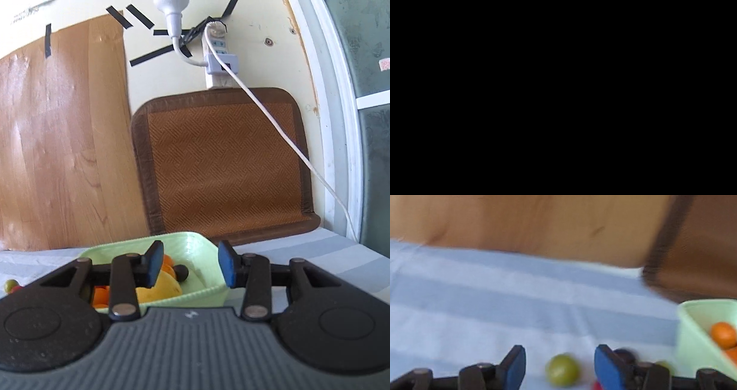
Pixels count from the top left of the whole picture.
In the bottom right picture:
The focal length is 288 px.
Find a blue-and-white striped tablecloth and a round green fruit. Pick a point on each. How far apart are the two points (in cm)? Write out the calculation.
Blue-and-white striped tablecloth: pixel (403, 298), depth ≈ 25.7 cm
Round green fruit: pixel (563, 369), depth ≈ 21.7 cm
Gap across the image ≈ 17.0 cm
Depth gap = 25.7 - 21.7 = 4.0 cm
Straight-line distance = √(gap across the image² + depth gap²) = √(17.0² + 4.0²) = 17.5 cm
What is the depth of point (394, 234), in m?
0.362
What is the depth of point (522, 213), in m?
0.401
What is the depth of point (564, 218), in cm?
41.9
